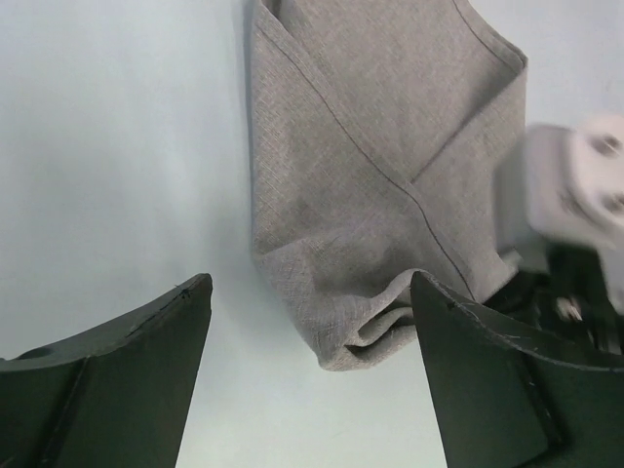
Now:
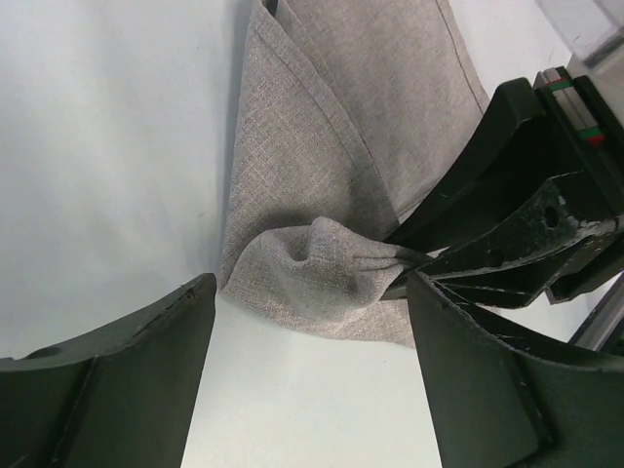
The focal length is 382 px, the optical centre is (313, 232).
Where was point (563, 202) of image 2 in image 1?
moved
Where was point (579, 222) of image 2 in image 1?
moved
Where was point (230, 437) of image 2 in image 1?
[249, 373]
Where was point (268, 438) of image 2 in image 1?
[283, 384]
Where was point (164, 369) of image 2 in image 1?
on the gripper
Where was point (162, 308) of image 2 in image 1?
on the gripper
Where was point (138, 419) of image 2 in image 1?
on the gripper
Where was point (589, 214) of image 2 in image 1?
moved
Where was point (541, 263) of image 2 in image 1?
moved
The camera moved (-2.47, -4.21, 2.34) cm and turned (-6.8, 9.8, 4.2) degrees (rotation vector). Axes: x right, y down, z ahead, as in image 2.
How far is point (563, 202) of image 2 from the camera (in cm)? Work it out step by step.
Same point in image 1: it moved, so can't triangulate
Depth by eye ≈ 13.3 cm
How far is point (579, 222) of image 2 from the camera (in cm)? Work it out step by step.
Same point in image 1: it moved, so can't triangulate
Depth by eye ≈ 12.8 cm
